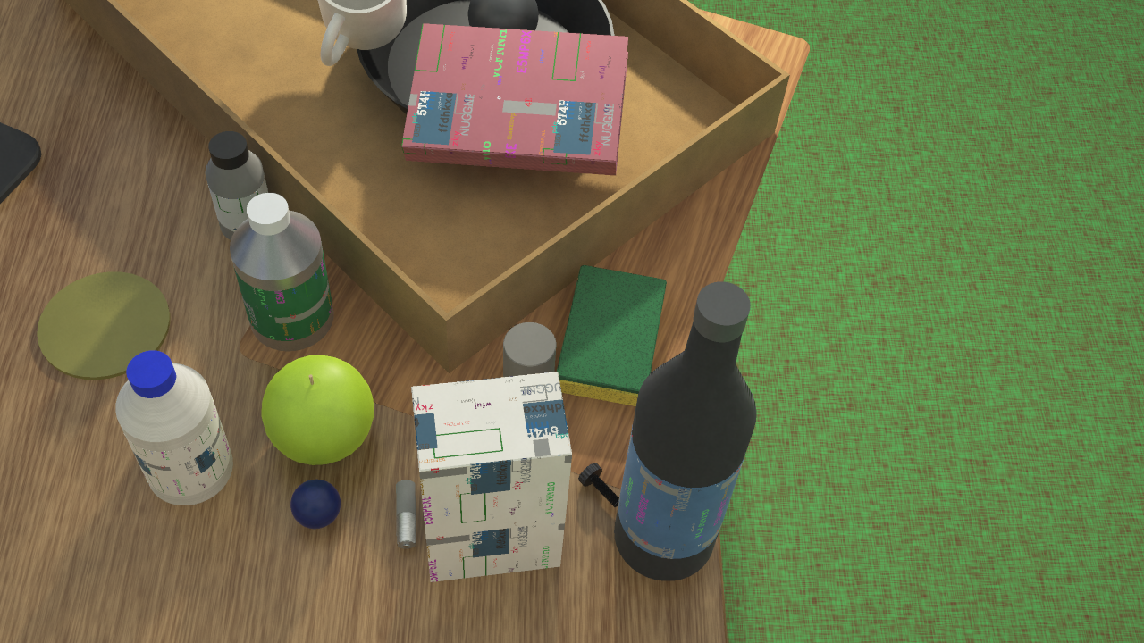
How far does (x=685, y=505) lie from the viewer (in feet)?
2.753

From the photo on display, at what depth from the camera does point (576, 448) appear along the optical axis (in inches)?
39.41

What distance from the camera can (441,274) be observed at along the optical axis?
108.6 cm

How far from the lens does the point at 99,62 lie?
47.63 inches

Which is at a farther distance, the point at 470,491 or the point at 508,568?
the point at 508,568

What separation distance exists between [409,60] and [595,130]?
0.779 ft

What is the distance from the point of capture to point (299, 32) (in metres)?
1.241

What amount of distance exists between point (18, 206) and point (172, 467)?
34.5cm

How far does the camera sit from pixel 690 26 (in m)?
1.198

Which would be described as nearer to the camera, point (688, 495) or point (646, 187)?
point (688, 495)

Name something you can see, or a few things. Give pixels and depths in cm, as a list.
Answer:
- bottle (173, 430): 87.7 cm
- bolt (595, 480): 97.2 cm

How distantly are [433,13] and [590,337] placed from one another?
0.418 meters

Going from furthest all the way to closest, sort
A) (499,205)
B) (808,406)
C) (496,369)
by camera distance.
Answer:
(808,406), (499,205), (496,369)

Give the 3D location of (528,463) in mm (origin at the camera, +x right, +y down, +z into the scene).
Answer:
(-27, 89, 803)

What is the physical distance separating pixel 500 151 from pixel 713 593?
406mm

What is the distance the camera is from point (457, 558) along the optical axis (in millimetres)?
905

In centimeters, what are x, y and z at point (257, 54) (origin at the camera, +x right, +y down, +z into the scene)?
(-29.9, -25.4, 122.1)

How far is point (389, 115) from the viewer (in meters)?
1.185
